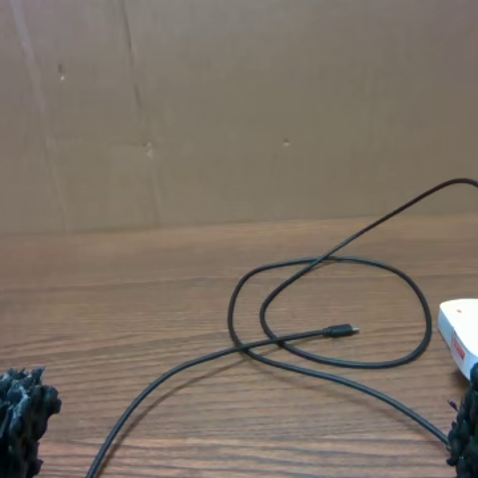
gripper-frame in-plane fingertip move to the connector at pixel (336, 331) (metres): right: 0.072, down: 0.168
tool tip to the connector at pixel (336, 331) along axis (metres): 0.248
